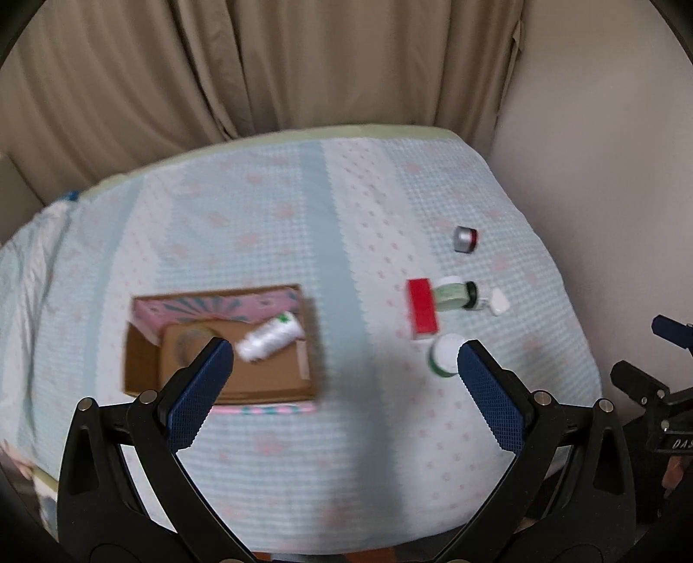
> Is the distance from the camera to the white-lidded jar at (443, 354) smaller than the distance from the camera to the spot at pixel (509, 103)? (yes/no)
Yes
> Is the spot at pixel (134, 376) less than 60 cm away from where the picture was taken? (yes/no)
Yes
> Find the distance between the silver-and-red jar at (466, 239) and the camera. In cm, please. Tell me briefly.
Its depth is about 49.1 cm.
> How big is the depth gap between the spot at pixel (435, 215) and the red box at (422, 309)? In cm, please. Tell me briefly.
About 15.8 cm.
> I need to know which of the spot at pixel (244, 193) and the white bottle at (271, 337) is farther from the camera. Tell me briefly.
Probably the spot at pixel (244, 193).
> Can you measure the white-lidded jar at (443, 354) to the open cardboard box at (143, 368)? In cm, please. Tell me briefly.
~49.2 cm
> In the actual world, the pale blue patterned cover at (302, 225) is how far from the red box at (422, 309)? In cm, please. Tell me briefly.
The distance is about 29.6 cm.
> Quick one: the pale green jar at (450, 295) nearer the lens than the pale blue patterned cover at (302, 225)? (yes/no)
Yes
